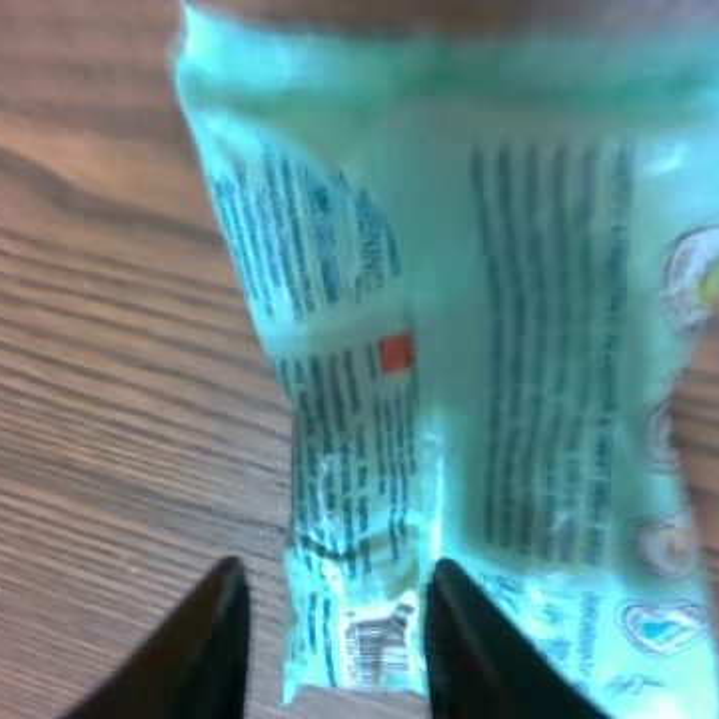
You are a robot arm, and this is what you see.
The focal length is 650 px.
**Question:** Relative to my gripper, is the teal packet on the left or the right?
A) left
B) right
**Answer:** B)

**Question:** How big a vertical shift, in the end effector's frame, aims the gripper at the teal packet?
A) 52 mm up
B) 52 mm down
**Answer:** A)

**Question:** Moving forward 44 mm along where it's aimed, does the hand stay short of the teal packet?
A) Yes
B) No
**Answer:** B)

